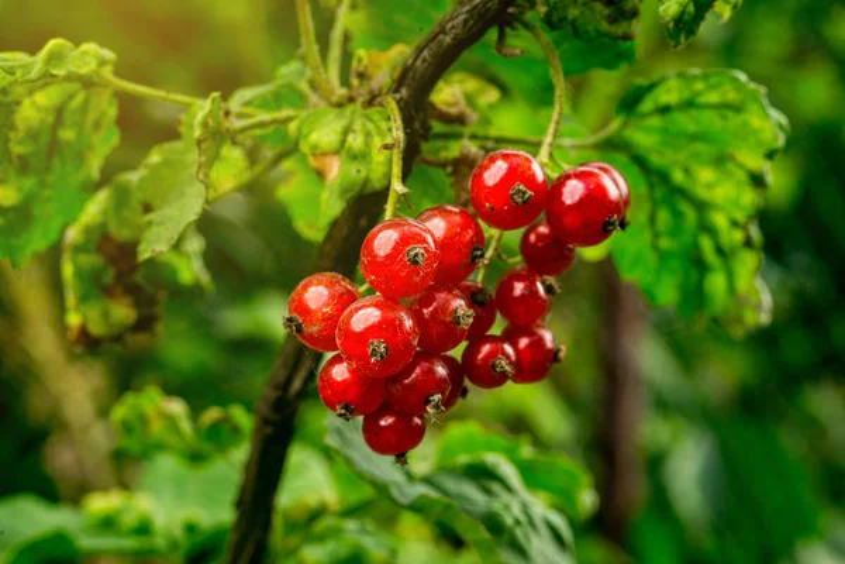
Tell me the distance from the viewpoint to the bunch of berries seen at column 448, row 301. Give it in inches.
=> 5.4in.
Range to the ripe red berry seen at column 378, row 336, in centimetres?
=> 12.9cm.
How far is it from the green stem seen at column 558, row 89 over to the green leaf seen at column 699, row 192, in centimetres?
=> 4.0cm.
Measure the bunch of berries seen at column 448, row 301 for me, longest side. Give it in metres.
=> 0.043m.
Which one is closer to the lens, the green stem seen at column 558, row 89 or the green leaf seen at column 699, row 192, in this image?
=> The green stem.
